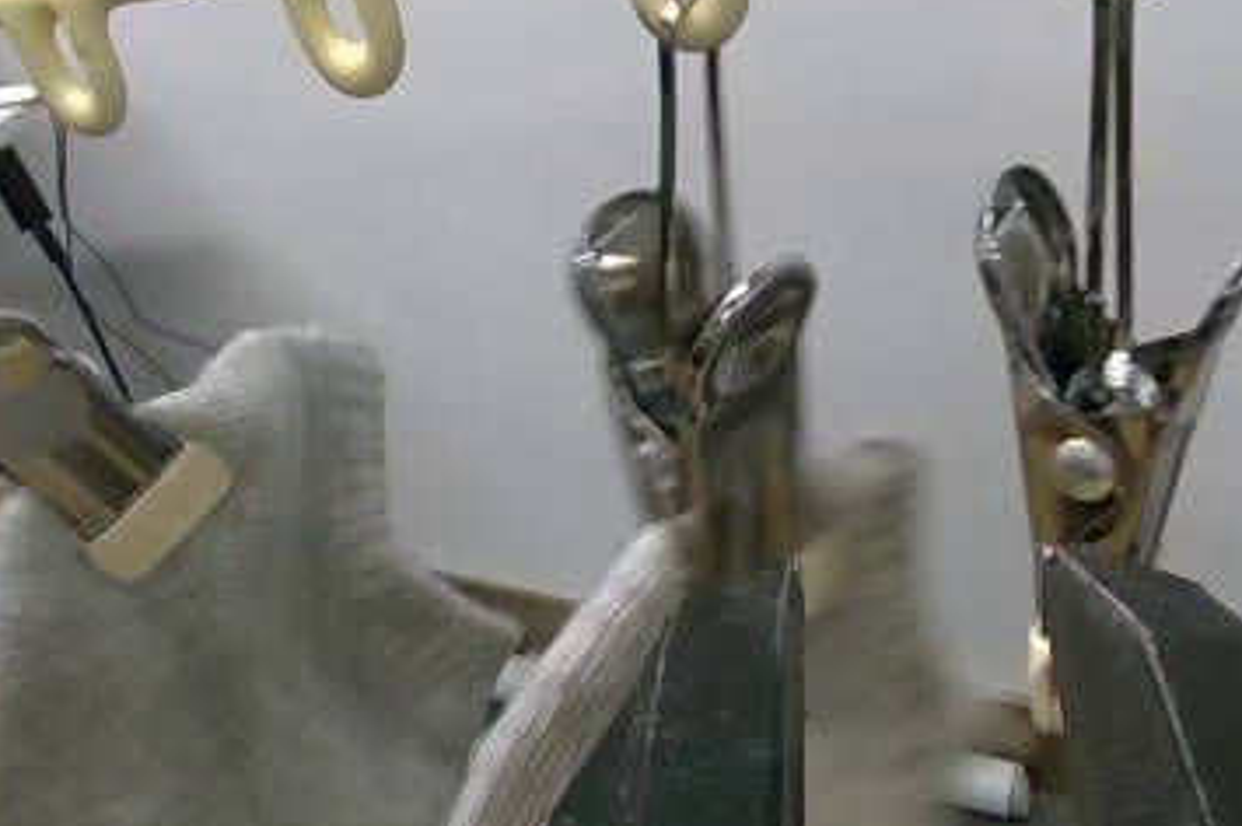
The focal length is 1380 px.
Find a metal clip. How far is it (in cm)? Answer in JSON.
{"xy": [131, 484], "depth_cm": 18.8}
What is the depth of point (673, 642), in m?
0.086
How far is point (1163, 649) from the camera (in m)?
0.083
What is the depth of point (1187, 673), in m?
0.080
